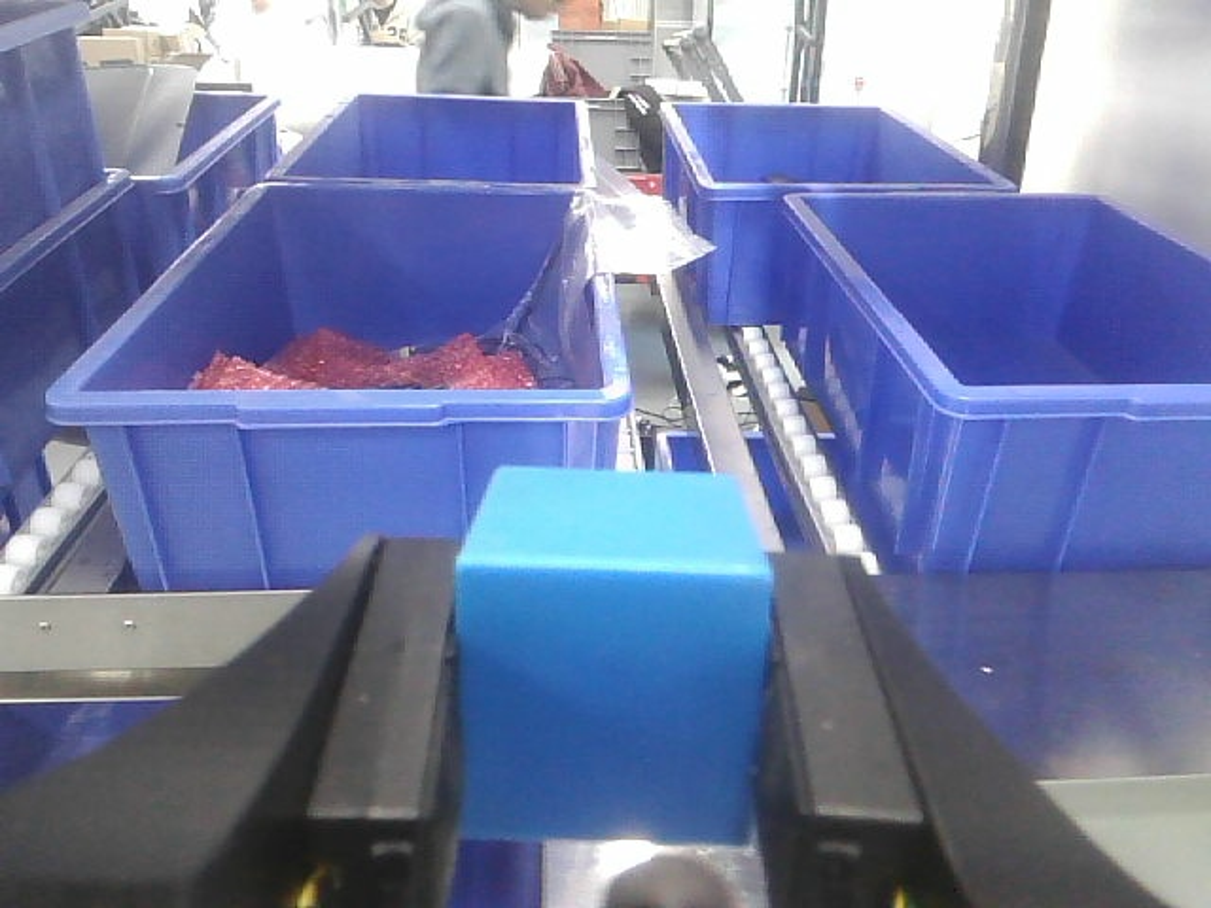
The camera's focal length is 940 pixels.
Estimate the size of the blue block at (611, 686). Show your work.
Physical size ≈ 4.3 cm
Edge pixels: (609, 836), (615, 473)
Apparent size = √((615 - 609)² + (836 - 473)²) = 363 px
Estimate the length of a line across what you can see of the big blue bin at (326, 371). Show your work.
Physical size ≈ 37.7 cm
Edge pixels: (95, 447), (604, 280)
Apparent size = √((604 - 95)² + (447 - 280)²) = 536 px
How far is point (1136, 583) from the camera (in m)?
0.640
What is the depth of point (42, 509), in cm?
74.7
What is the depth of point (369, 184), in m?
0.966
